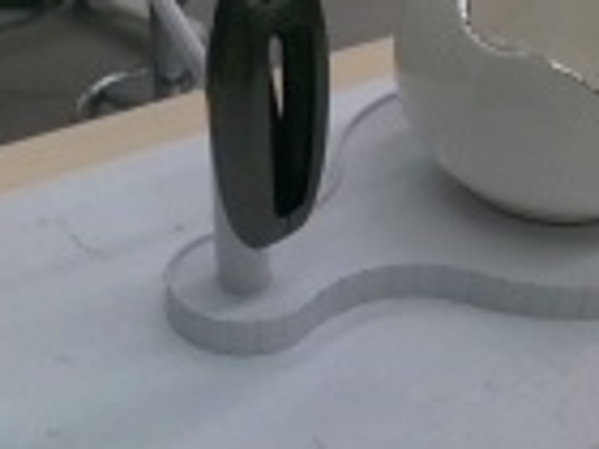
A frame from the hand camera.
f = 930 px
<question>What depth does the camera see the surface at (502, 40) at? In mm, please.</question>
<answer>The surface at (502, 40) sits about 406 mm away.</answer>
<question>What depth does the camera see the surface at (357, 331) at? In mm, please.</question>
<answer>The surface at (357, 331) sits about 343 mm away.</answer>
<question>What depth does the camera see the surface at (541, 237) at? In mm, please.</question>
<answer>The surface at (541, 237) sits about 371 mm away.</answer>
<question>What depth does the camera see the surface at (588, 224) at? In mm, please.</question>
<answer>The surface at (588, 224) sits about 379 mm away.</answer>
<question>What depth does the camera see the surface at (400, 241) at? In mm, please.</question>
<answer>The surface at (400, 241) sits about 366 mm away.</answer>
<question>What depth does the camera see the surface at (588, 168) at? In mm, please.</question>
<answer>The surface at (588, 168) sits about 335 mm away.</answer>
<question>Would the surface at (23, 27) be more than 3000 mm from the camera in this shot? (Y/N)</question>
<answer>N</answer>
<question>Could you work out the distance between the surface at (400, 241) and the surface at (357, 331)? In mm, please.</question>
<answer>Just about 44 mm.</answer>
